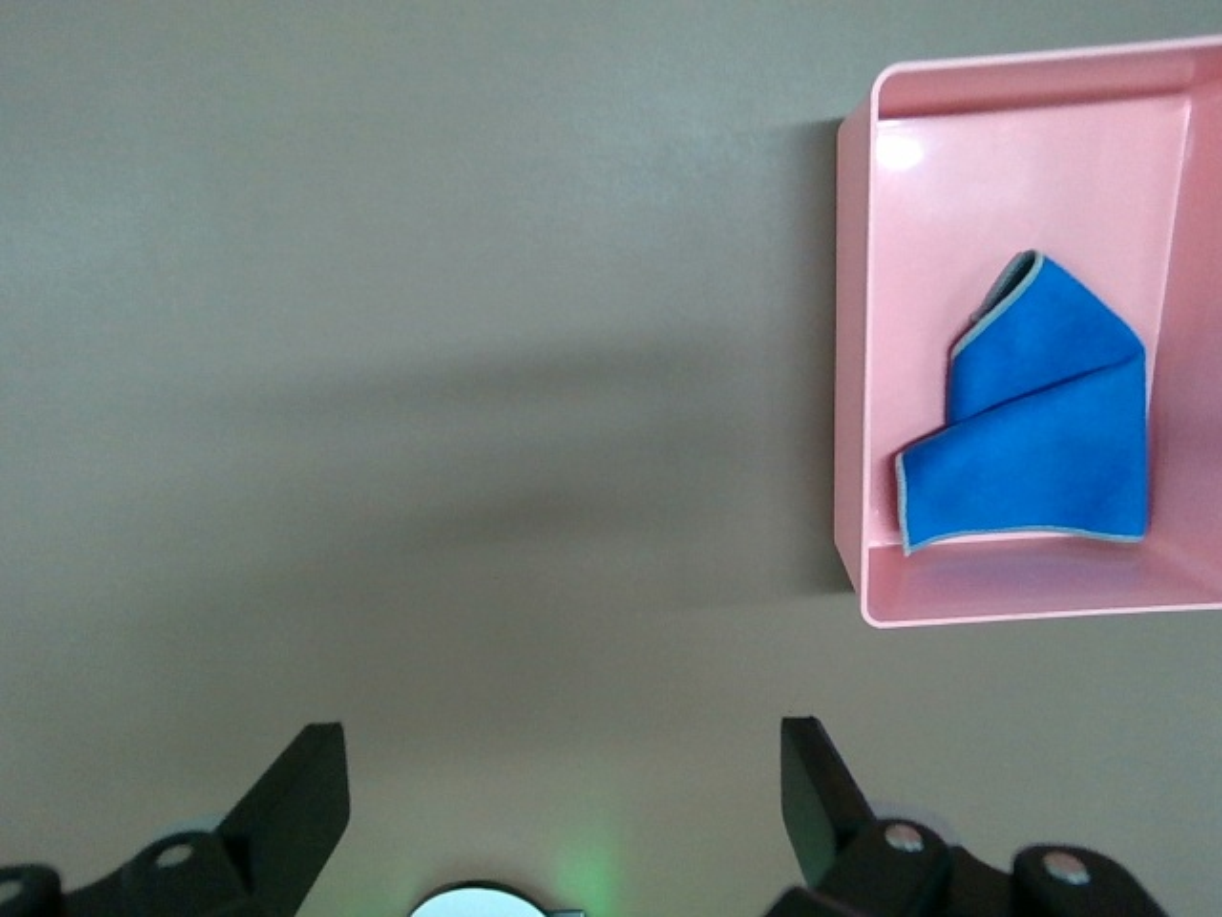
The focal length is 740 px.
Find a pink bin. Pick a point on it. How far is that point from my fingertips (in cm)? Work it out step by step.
Where the fingertips would meet: at (566, 730), depth ≈ 16.4 cm
Pink bin: at (1079, 157), depth ≈ 47.1 cm
Forward = object depth - fingertip depth = 47.1 - 16.4 = 30.7 cm
Right of the fingertips ≈ 30.9 cm
Down from the fingertips ≈ -25.5 cm
Distance = √(forward² + right² + down²) = √(30.7² + 30.9² + (-25.5)²) = 50.5 cm
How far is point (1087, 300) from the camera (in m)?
0.482
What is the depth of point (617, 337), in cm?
51.2
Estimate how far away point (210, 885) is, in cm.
9.5
